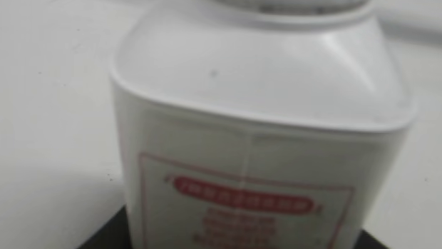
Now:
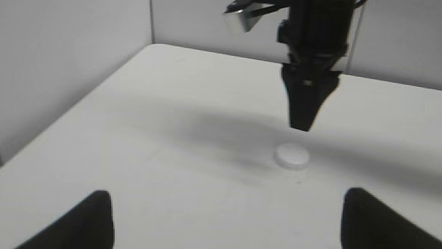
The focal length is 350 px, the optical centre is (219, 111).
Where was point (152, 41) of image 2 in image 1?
out of view
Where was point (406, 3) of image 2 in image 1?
out of view
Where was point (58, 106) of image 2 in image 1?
out of view
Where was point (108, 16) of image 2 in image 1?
out of view
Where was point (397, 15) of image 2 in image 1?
out of view
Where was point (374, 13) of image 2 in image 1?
out of view
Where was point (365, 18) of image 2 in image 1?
out of view
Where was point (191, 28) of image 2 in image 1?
out of view
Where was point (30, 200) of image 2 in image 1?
out of view
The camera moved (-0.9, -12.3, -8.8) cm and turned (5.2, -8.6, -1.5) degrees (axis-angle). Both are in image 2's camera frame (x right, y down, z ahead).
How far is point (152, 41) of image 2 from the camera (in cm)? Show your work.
Same point in image 1: out of view, so can't triangulate
Depth by eye ~ 76.8 cm
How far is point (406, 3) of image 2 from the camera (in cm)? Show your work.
Same point in image 1: out of view, so can't triangulate
Depth by eye ~ 58.4 cm
